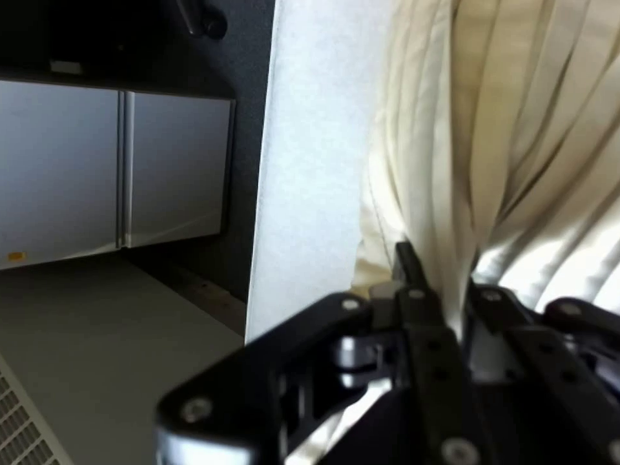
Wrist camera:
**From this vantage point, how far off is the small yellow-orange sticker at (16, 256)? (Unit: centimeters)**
approximately 96.5 cm

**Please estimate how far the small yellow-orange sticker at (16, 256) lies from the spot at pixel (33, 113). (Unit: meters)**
approximately 0.283 m

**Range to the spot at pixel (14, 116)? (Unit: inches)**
approximately 34.9 in

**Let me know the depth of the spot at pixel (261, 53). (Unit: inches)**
approximately 44.2 in

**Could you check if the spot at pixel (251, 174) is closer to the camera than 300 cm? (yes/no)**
yes

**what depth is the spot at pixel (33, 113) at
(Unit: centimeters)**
approximately 90.5 cm

